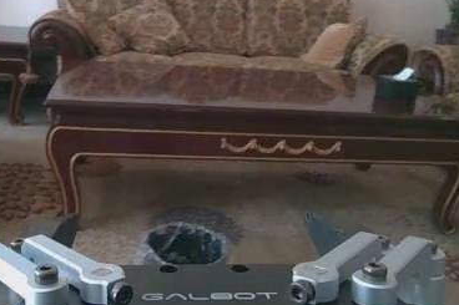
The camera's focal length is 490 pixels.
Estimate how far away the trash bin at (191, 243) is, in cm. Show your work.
Physical size ≈ 21.5 cm
Edge pixels: (145, 243), (226, 243)
Size in pixels = 226 - 145 = 81 px
Depth = focal length × physical size / size in pixels = 490 × 21.5 / 81 = 130.1 cm
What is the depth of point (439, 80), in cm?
272.7
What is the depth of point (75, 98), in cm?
164.3
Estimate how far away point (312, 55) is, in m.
3.34
